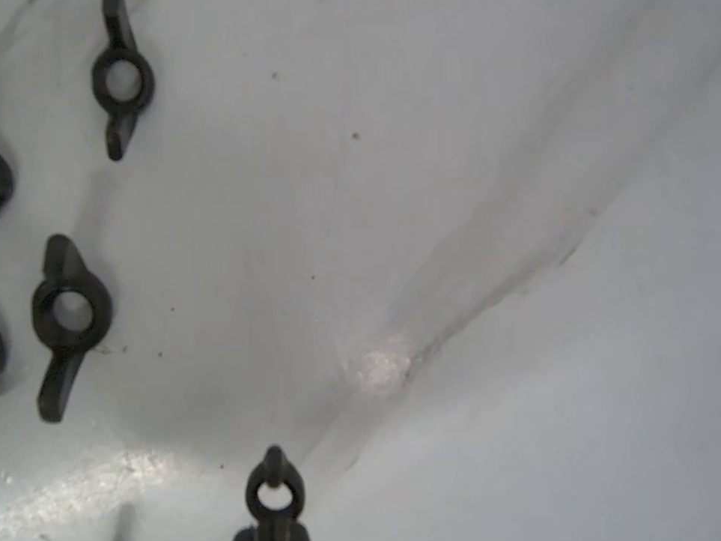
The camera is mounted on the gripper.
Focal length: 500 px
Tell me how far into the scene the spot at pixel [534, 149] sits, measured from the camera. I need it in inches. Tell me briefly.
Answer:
The spot at pixel [534, 149] sits 4.6 inches from the camera.
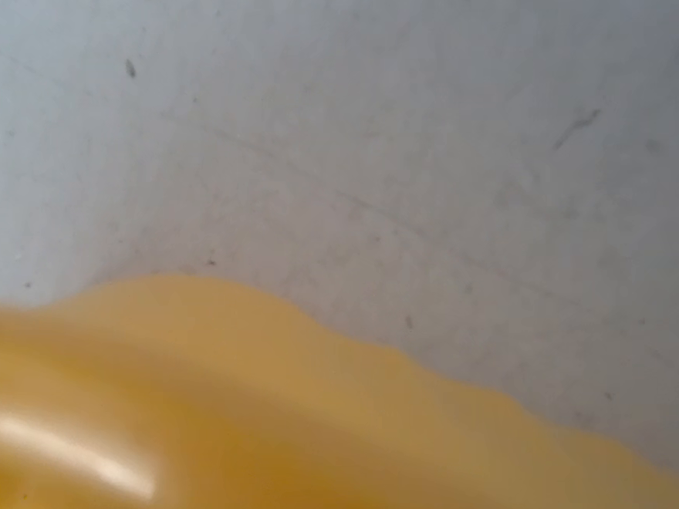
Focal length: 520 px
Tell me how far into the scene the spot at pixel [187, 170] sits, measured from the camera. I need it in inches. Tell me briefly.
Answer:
The spot at pixel [187, 170] sits 3.2 inches from the camera.
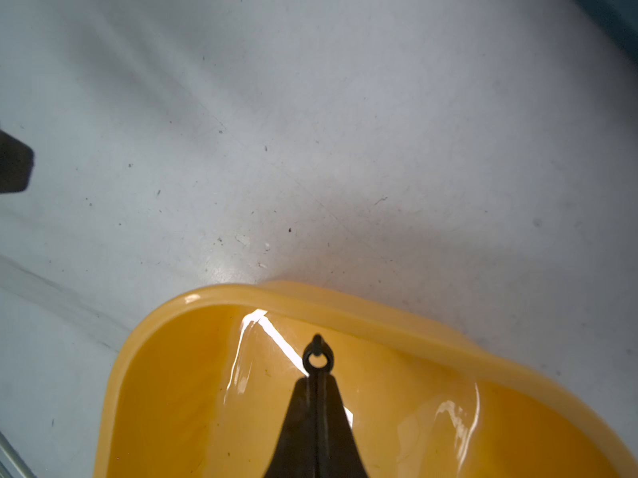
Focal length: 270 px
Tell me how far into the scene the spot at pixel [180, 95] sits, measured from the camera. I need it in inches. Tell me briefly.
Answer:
The spot at pixel [180, 95] sits 5.7 inches from the camera.
